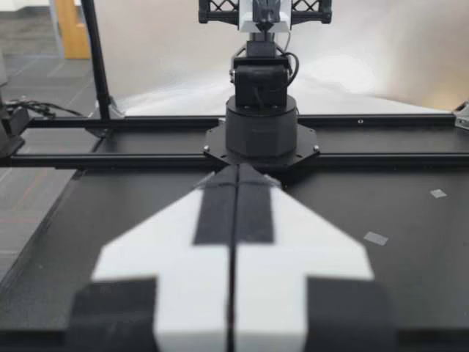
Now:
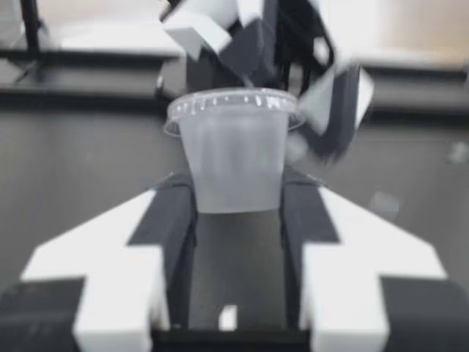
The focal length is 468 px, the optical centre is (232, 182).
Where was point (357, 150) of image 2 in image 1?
[357, 195]
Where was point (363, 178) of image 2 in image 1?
[360, 218]
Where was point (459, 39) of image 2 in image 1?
[450, 84]
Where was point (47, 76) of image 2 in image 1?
[117, 142]
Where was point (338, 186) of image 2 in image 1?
[340, 226]
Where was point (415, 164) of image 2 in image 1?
[402, 204]
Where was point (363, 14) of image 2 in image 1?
[368, 69]
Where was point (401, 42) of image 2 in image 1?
[401, 90]
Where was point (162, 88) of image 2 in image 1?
[208, 153]
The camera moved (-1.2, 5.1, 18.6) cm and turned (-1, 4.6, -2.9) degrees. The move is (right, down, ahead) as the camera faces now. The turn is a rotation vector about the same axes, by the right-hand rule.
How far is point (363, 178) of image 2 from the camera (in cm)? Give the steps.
Match in image 1: (360, 218)
Lens distortion: small
Corrected for the turn = (360, 218) rotated by (1, -4.6, 2.9) degrees = (319, 215)
Disparity in x = 319 - 363 = -44 px
Pixels from centre = 319 - 232 = 87 px
Depth = (focal length × move right - pixels from centre × move ahead) / disparity = (468 × (-1.2) - 87 × 18.6) / (-44) = (-561.6 - 1618.2) / (-44) = -2179.8 / (-44) = 49.5 cm
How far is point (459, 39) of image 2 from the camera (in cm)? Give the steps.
Match in image 1: (450, 84)
Lens distortion: small
Corrected for the turn = (450, 84) rotated by (1, -4.6, 2.9) degrees = (411, 89)
Disparity in y = 89 - 39 = 50 px
Pixels from centre = 89 - 182 = -93 px
Depth = (focal length × move down - pixels from centre × move ahead) / disparity = (468 × 5.1 - (-93) × 18.6) / 50 = (2386.8 - (-1729.8)) / 50 = 4116.6 / 50 = 82.3 cm
